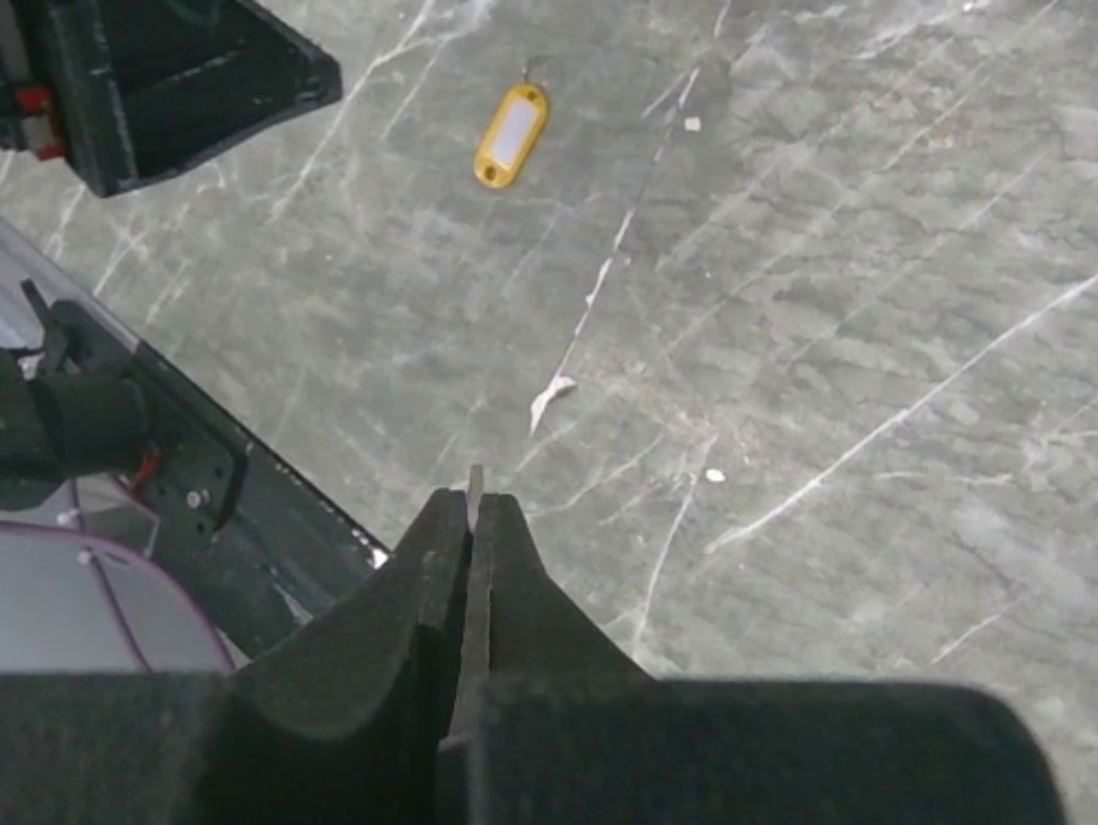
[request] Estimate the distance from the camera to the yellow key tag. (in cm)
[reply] 43.2cm
